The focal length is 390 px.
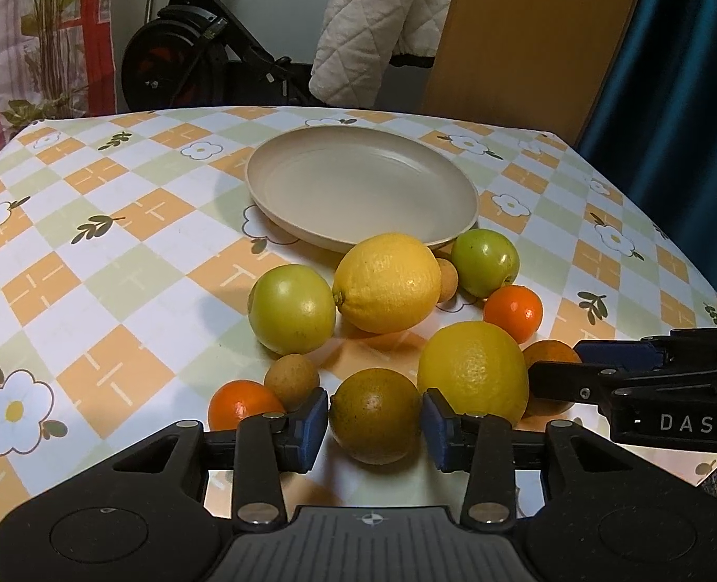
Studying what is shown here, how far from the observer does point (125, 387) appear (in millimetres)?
182

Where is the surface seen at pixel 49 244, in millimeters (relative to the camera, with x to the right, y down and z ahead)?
(-250, -40, 242)

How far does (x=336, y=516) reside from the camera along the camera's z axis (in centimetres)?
5.9

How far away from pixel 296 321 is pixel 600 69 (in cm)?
72.6

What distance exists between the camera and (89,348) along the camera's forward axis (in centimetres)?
19.2

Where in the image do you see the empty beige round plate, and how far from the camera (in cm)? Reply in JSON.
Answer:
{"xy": [278, 161], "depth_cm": 33.7}

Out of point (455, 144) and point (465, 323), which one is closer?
point (465, 323)

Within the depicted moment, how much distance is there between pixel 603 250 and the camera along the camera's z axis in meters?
0.36

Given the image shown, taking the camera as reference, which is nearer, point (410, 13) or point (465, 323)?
point (465, 323)

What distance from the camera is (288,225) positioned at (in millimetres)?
259

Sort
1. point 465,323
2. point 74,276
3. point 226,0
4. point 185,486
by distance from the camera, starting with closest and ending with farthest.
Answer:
point 185,486
point 465,323
point 74,276
point 226,0

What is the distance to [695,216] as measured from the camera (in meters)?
0.46

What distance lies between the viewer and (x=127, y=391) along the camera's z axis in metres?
0.18

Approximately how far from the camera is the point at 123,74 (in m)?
1.08

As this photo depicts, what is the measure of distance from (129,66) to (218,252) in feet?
4.34

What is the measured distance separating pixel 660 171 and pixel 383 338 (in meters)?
0.61

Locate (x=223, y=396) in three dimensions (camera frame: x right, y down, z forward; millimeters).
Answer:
(-59, 45, 159)

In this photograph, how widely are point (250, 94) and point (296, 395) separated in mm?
1177

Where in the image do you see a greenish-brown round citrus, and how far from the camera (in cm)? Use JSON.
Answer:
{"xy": [375, 415], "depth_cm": 14.6}
